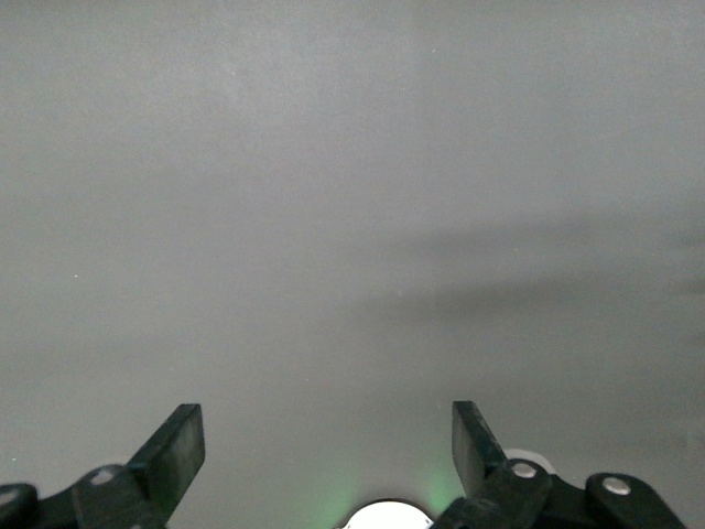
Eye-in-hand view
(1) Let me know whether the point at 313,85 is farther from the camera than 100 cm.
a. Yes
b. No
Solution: b
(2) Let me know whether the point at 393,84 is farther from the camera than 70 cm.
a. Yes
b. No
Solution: b
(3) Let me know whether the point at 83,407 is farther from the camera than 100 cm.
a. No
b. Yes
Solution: a
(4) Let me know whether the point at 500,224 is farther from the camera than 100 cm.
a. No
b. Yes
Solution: a
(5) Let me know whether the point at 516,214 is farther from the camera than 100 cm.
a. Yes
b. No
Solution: b
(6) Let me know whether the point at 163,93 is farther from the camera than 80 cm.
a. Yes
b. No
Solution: b
